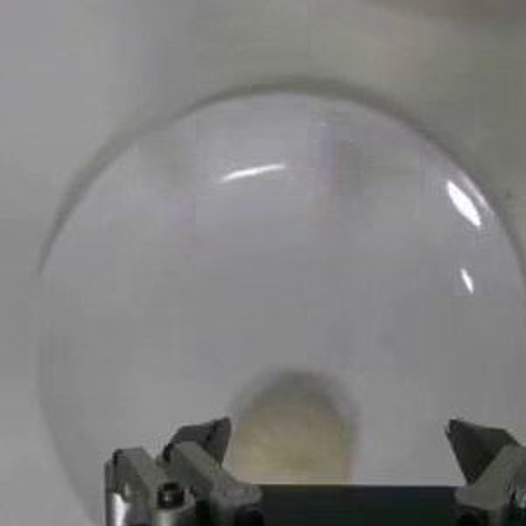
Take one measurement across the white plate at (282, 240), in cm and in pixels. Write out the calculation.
Physical size: about 30.3 cm
Edge pixels: (44, 314), (521, 275)
Size in the image = sqrt((521 - 44)^2 + (314 - 275)^2) = 479 px
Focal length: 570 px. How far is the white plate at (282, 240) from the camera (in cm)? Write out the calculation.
Distance = focal length * physical size / size in the image = 570 * 30.3 / 479 = 36.1 cm
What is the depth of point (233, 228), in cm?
37.1
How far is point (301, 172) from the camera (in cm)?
37.2
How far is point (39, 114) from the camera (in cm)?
35.7
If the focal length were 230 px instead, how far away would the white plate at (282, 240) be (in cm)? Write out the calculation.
Distance = focal length * physical size / size in the image = 230 * 30.3 / 479 = 14.5 cm
